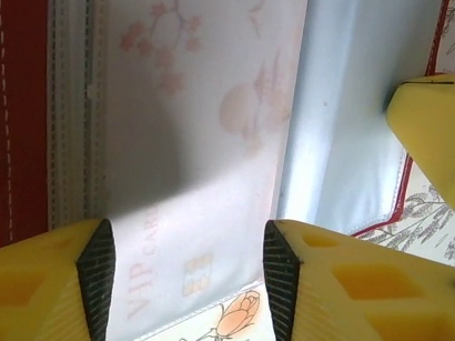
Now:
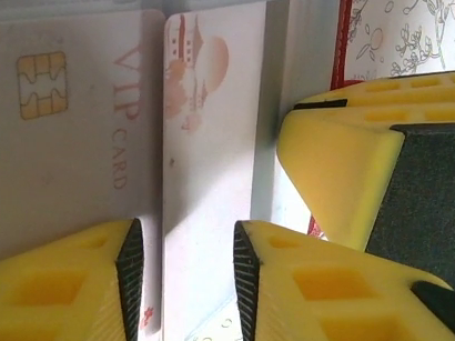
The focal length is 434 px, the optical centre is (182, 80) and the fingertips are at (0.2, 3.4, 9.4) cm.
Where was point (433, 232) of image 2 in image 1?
out of view
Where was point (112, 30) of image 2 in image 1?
[268, 1]
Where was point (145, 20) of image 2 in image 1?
out of view
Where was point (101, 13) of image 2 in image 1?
out of view
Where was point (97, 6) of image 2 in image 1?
out of view
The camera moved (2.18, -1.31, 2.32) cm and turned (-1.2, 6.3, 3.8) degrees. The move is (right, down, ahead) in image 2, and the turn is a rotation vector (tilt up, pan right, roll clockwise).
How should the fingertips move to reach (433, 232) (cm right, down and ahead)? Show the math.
Same point in image 1: out of view, so can't triangulate
Depth ≈ 9.1 cm
Right of the camera = (x - centre x) * depth / focal length = (433 - 182) * 9.1 / 434 = 5.3 cm
Down from the camera = (y - centre y) * depth / focal length = (232 - 80) * 9.1 / 434 = 3.2 cm
Offset = (right, down, depth) - fingertips = (5.3, 3.2, 9.1) - (0.2, 3.4, 9.4) = (5.1, -0.2, -0.3) cm
If I closed now, would that point be between the fingertips? no
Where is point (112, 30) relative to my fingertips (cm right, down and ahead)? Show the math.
Same point in image 1: (268, 1)
Lens distortion: small
Corrected for the turn = (268, 1) rotated by (1.2, -6.3, -3.8) degrees = (214, -11)
Disparity in x = 214 - 112 = 102 px
Pixels from centre = 214 - 182 = 32 px
Depth = (focal length * move right - pixels from centre * move ahead) / disparity = (434 * 2.18 - 32 * 2.32) / 102 = (946.12 - 74.24) / 102 = 871.88 / 102 = 8.5 cm
Right of the camera = (x - centre x) * depth / focal length = (112 - 182) * 8.5 / 434 = -1.4 cm
Down from the camera = (y - centre y) * depth / focal length = (30 - 80) * 8.5 / 434 = -1.0 cm
Offset = (right, down, depth) - fingertips = (-1.4, -1.0, 8.5) - (0.2, 3.4, 9.4) = (-1.6, -4.4, -0.9) cm
If I closed now, would that point be between the fingertips? no
